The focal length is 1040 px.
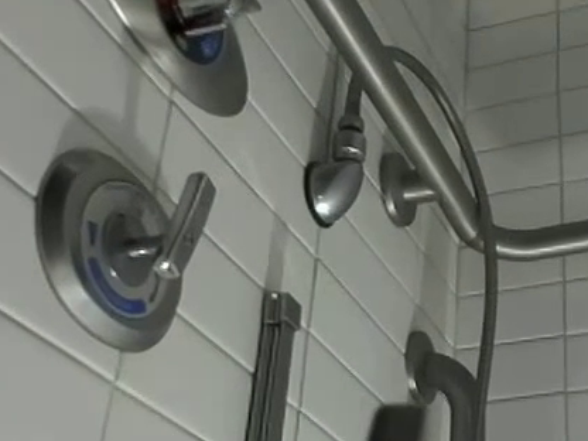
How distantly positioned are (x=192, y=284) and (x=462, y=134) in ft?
1.59

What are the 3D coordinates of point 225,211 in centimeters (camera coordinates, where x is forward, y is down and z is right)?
(81.0, -0.6, -4.9)

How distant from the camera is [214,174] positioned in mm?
809

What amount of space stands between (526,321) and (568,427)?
148 millimetres

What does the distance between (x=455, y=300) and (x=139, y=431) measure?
62.2 centimetres

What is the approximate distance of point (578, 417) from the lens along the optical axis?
1.08 m

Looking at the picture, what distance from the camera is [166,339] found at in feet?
2.34

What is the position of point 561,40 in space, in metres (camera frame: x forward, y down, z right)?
(1.397, -0.247, 0.360)

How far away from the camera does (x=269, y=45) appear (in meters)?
0.93

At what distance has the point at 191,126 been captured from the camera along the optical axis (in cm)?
79.4

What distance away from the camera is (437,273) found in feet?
3.90

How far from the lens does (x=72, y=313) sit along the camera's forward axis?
635 mm

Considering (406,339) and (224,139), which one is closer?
(224,139)

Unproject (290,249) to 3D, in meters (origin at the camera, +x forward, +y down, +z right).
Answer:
(0.888, 0.025, -0.002)

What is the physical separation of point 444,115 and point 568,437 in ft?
1.24

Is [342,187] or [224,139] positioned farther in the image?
[342,187]

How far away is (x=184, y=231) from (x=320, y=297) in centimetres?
27.3

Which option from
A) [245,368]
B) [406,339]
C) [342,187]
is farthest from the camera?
[406,339]

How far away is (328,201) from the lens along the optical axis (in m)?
0.94

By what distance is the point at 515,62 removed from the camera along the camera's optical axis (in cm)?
141.5

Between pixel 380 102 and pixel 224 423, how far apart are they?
1.195 feet

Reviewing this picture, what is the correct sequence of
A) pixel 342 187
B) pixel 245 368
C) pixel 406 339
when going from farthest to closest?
1. pixel 406 339
2. pixel 342 187
3. pixel 245 368
